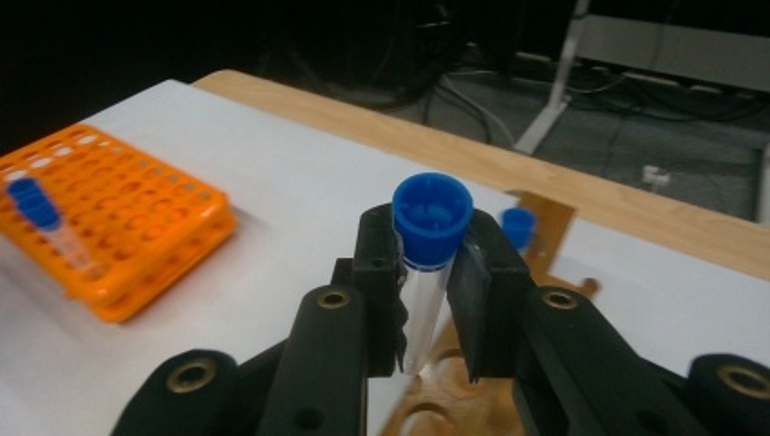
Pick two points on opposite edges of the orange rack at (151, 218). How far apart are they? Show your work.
Real span ≈ 12.8 cm
Opposite edges: (43, 267), (153, 158)
Apparent span = √((153 - 43)² + (267 - 158)²) = 155 px
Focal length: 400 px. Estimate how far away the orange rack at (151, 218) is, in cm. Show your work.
Distance from the camera = focal length · real span / apparent span = 400 · 12.8 / 155 = 33.0 cm
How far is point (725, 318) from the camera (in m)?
0.283
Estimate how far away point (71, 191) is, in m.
0.343
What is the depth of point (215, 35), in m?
1.412
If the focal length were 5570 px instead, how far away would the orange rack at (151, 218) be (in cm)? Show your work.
Distance from the camera = focal length · real span / apparent span = 5570 · 12.8 / 155 = 460.0 cm
